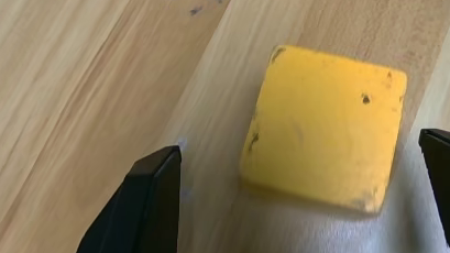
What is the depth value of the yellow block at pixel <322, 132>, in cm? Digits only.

12.0

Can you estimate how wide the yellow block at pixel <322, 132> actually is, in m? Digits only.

0.039

